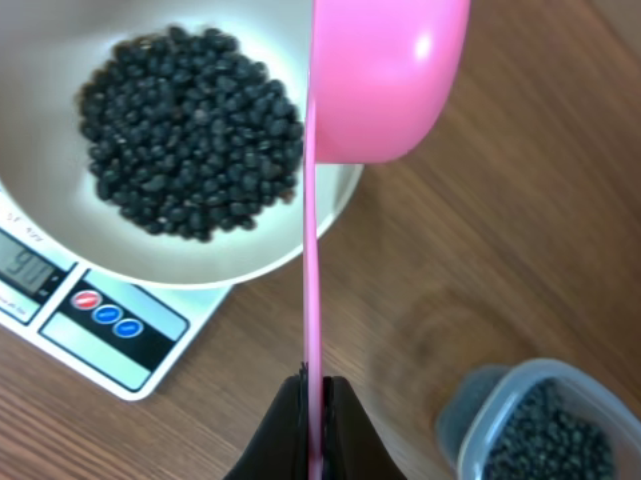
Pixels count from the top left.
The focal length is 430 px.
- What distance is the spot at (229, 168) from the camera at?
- ~237 mm
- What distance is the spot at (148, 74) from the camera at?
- ~228 mm
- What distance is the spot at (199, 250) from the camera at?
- ~237 mm
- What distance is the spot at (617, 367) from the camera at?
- ~389 mm
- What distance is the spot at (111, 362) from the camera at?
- ~255 mm
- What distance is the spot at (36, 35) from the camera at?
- ~192 mm
